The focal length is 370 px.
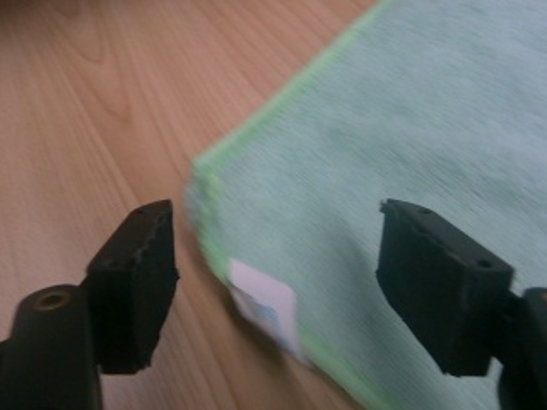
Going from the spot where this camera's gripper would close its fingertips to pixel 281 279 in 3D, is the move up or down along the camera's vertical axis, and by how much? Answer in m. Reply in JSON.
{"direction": "down", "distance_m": 0.019}

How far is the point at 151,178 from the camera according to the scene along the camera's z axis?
0.472ft

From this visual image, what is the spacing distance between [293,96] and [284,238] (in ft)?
0.20

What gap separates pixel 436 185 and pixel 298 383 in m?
0.08

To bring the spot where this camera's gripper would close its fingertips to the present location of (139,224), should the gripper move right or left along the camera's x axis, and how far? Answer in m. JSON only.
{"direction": "left", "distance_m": 0.030}

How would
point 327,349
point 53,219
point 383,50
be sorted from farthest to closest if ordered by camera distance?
point 383,50, point 53,219, point 327,349

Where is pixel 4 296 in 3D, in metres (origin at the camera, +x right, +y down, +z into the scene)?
(-0.098, 0.033, 0.127)

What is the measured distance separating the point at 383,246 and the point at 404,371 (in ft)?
0.14

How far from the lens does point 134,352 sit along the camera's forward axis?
6.6 cm

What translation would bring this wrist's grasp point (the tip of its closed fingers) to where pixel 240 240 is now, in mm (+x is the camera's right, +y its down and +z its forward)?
(-12, 6, 19)

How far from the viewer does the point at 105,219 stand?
0.452 feet

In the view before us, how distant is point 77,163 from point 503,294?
0.15m

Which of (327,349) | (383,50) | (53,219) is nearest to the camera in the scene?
(327,349)

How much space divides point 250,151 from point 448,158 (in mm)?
74

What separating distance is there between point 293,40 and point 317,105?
3.8cm

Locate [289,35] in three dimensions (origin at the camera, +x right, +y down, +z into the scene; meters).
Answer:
(0.007, -0.078, 0.171)

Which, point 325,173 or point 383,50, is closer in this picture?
point 325,173

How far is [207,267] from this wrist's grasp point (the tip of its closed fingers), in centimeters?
3.2

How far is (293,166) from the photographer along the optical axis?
0.469 ft

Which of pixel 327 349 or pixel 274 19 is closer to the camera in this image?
pixel 327 349

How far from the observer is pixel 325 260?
0.418 ft

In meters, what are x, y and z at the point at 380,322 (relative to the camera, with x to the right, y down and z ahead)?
(0.033, 0.037, 0.119)

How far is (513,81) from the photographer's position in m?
0.15

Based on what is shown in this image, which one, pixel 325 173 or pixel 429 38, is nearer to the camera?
pixel 325 173

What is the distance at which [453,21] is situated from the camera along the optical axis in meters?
0.17

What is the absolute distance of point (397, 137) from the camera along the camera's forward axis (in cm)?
14.6

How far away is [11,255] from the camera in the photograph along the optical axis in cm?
13.3
